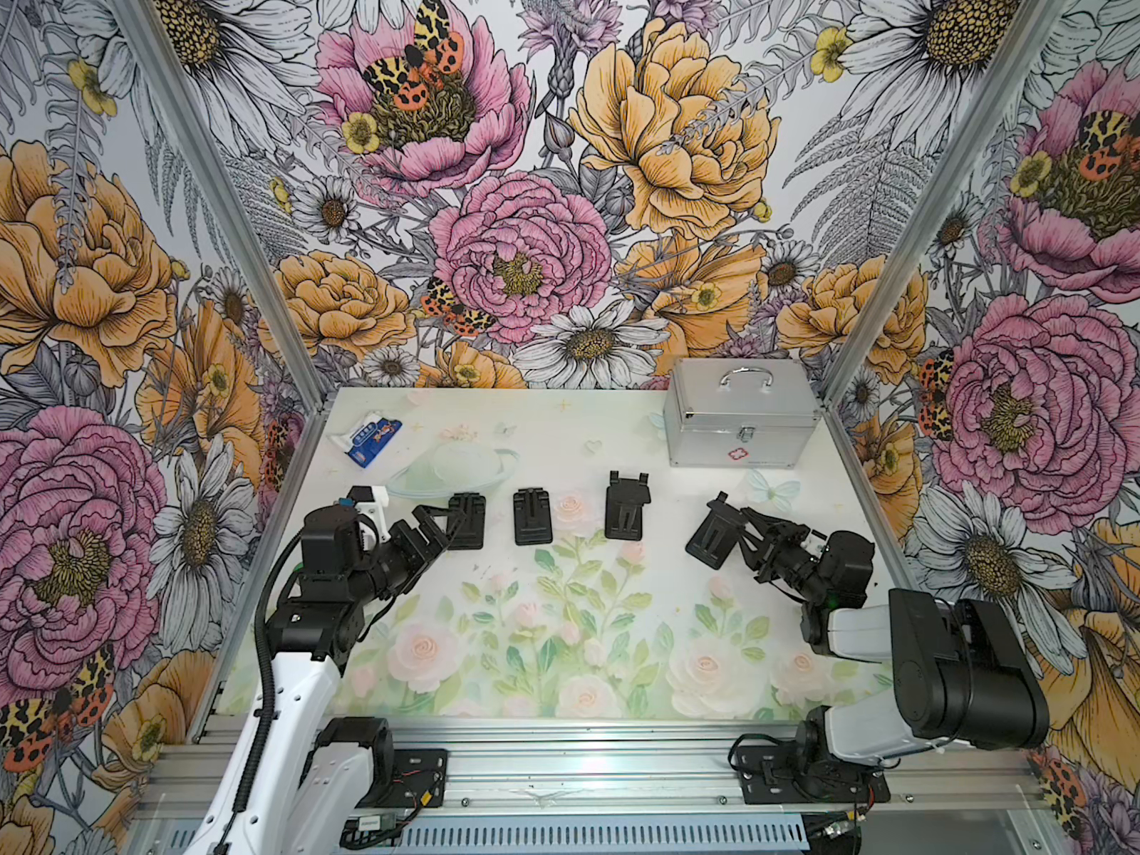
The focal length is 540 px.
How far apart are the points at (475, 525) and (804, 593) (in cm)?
56.6
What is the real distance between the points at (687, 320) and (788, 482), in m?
0.39
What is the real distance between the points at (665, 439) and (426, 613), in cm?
59.4
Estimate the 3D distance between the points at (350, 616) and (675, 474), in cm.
72.3
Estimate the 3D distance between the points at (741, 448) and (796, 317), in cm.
31.3
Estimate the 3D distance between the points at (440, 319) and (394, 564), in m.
0.61
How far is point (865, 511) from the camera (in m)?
1.07
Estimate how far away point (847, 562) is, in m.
0.70
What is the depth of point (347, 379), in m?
1.25
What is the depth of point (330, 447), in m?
1.11
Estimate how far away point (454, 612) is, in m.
0.91
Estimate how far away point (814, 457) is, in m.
1.13
